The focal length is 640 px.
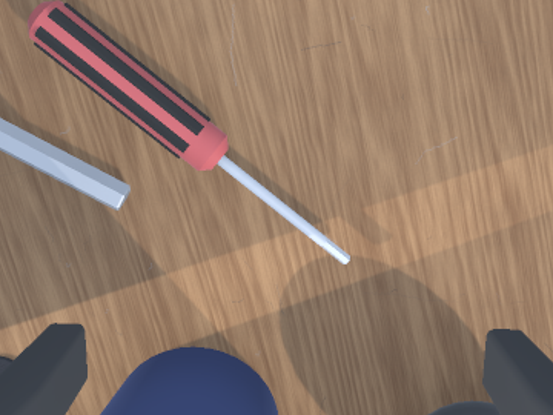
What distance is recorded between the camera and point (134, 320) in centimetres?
22.6

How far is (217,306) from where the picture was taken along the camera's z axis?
0.733 ft

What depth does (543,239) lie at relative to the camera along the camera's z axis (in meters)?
0.214

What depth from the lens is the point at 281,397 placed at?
23.2 cm

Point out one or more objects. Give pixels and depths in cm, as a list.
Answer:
- screwdriver (146, 100): 19.0 cm

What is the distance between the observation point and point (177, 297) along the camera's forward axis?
8.77 inches

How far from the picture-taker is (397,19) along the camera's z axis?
19.6 centimetres
